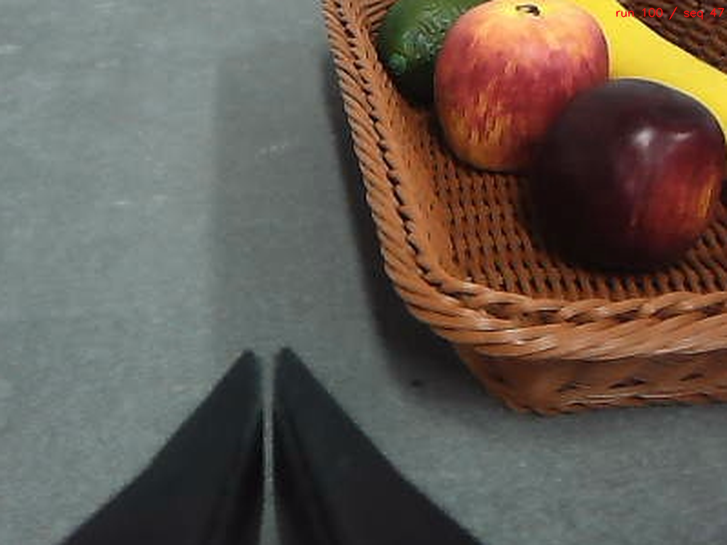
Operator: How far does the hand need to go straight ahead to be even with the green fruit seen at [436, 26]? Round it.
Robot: Counting only the direction the gripper points, the green fruit seen at [436, 26] is ahead of the jaw tips by 11in.
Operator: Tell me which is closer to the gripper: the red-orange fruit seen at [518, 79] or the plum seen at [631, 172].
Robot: Between the plum seen at [631, 172] and the red-orange fruit seen at [518, 79], the end-of-arm tool is nearest to the plum.
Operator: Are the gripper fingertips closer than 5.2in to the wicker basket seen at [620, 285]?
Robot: No.
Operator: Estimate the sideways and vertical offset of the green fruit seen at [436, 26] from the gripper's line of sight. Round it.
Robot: The gripper is lined up with the green fruit seen at [436, 26] once it moves 3in right and 0in up.
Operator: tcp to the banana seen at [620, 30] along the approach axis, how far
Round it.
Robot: Depth-wise, along the approach, the banana seen at [620, 30] lies in front of the fingers by 10in.
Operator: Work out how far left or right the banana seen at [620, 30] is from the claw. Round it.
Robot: The arm's lateral step to align the jaws with the banana seen at [620, 30] is 6in right.
